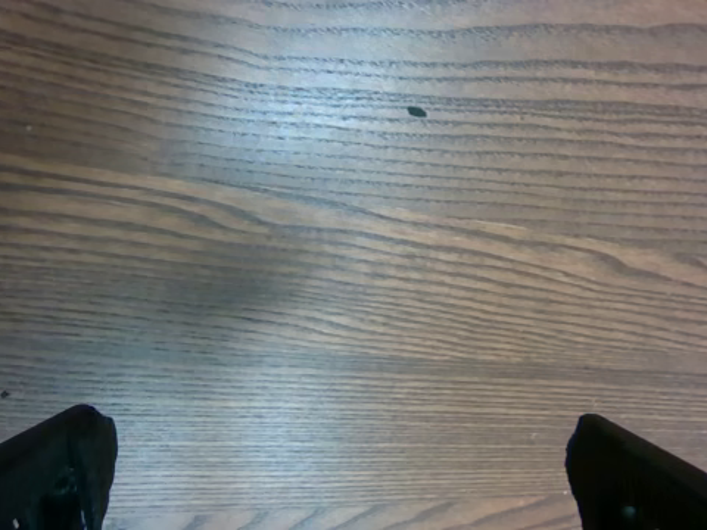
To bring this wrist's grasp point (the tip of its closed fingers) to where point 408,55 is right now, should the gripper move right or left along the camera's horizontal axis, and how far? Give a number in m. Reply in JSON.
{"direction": "right", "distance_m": 0.027}

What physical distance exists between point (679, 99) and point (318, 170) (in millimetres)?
190

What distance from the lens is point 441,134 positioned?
0.694ft

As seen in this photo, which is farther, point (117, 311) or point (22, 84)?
point (117, 311)

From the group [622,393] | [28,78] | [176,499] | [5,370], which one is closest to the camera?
[28,78]

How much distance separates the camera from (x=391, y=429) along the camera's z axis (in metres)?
0.252

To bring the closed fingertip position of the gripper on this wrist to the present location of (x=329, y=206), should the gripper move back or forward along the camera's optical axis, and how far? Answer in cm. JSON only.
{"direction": "forward", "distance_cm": 11.1}

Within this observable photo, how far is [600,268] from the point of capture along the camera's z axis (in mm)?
262

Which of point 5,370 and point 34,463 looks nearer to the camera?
point 34,463

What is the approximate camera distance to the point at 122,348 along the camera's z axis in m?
0.197

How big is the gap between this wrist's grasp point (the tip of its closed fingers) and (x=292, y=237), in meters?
0.121

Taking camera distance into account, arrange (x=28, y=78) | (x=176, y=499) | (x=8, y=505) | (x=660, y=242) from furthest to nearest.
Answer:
1. (x=660, y=242)
2. (x=176, y=499)
3. (x=28, y=78)
4. (x=8, y=505)

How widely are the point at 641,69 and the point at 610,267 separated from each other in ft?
0.329

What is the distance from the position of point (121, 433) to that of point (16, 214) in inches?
4.07

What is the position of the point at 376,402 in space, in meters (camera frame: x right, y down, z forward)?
(0.011, 0.070, 0.244)

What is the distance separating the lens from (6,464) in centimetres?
6.7

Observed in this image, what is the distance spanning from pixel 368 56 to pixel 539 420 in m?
0.223

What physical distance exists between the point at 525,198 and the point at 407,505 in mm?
182

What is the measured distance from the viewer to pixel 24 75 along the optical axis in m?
0.159

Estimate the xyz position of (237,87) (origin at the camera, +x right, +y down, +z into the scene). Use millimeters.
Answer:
(-44, -68, 181)

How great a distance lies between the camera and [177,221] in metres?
0.189

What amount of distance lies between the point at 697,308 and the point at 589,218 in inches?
4.34

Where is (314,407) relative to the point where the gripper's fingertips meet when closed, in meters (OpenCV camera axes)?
(-0.015, 0.036, 0.139)

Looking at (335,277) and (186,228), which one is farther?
(335,277)

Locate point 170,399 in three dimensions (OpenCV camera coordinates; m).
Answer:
(-0.082, 0.060, 0.211)

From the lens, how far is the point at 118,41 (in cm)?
16.5

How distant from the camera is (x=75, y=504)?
85 millimetres
